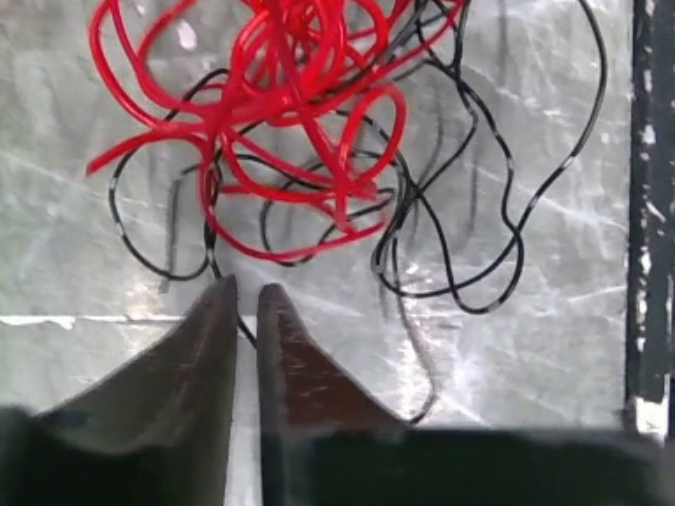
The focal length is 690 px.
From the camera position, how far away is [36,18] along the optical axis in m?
0.19

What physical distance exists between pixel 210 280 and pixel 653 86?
14.5cm

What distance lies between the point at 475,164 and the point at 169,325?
10.4cm

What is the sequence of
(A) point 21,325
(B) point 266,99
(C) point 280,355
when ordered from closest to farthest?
1. (C) point 280,355
2. (B) point 266,99
3. (A) point 21,325

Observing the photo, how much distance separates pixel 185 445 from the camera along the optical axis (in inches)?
2.61

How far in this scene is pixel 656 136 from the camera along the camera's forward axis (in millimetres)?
213

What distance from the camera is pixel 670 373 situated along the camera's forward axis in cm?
22.0

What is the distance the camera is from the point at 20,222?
7.77 inches

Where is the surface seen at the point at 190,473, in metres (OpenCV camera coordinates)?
(-0.013, 0.019, 0.061)

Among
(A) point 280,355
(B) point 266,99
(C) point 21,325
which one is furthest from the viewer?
(C) point 21,325

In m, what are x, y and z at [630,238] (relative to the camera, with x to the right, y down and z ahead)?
(0.088, -0.005, 0.216)

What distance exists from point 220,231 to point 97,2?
7.6 cm

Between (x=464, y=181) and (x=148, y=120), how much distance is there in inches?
3.77

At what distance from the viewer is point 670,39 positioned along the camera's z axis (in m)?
0.21

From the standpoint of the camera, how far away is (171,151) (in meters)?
0.20

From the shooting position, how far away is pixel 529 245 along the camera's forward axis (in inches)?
8.40

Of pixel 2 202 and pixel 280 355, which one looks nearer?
pixel 280 355

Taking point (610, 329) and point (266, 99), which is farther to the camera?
point (610, 329)

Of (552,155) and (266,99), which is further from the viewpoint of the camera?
(552,155)

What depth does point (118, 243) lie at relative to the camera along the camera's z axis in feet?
0.66

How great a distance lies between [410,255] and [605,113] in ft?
0.24

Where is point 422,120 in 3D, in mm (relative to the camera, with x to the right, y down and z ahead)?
(25, -40, 207)

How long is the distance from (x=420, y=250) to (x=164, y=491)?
16.6cm
